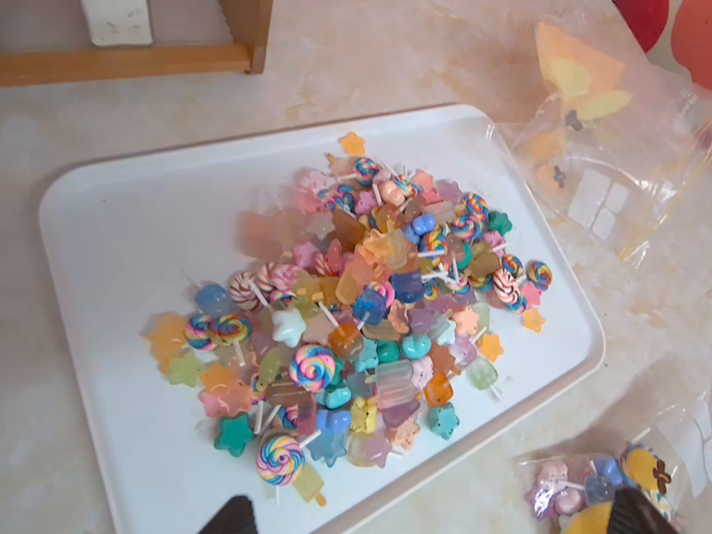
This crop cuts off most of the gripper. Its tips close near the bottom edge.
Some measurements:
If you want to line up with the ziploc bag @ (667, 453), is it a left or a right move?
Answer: right
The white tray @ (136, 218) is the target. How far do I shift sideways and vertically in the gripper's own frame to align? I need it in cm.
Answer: left by 19.6 centimeters / down by 4.0 centimeters
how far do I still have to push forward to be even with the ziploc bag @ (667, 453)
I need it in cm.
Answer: 19.7 centimeters
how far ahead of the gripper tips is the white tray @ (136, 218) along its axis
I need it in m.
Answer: 0.231 meters
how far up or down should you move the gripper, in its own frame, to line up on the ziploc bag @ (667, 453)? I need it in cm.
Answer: down by 21.1 centimeters
